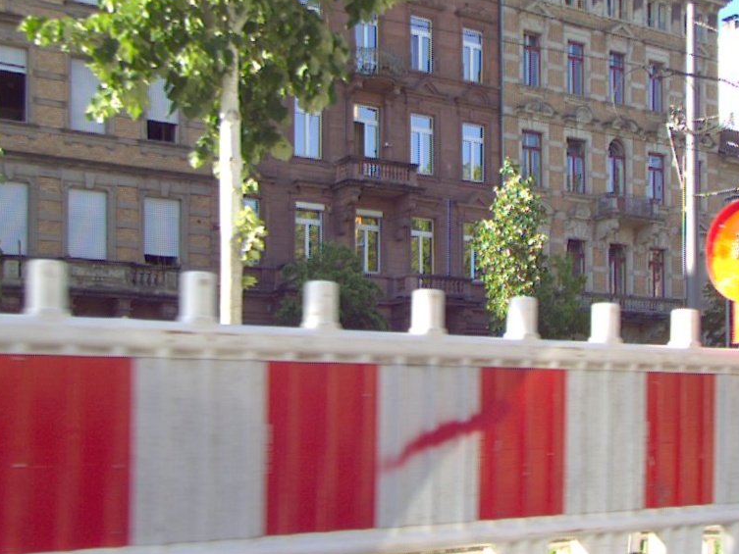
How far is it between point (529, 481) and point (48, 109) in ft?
3.23

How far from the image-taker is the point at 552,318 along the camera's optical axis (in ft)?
104

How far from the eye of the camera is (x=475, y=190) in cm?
3683

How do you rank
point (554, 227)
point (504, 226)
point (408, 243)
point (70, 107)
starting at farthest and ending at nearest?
1. point (554, 227)
2. point (408, 243)
3. point (504, 226)
4. point (70, 107)

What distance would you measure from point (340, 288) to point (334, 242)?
201 centimetres

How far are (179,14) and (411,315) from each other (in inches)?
1326

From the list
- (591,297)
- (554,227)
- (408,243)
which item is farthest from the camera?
(554,227)

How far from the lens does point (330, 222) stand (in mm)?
33611

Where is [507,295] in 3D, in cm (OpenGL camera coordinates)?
(257, -36, -1811)

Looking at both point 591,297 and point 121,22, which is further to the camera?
point 591,297

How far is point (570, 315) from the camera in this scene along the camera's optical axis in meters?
31.8

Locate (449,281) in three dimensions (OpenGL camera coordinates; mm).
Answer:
(2866, -219, -34998)

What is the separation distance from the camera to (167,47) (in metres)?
1.39

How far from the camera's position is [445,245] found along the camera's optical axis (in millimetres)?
36052

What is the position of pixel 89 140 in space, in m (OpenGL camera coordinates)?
(-0.38, 0.18, -1.33)

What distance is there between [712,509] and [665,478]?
164 millimetres

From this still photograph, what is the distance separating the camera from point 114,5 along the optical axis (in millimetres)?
1376

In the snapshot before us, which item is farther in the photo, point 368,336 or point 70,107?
point 368,336

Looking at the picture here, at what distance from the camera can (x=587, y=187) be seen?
131 ft

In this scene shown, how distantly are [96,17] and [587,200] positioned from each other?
131 ft

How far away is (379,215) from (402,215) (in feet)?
2.86

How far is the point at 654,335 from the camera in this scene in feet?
135
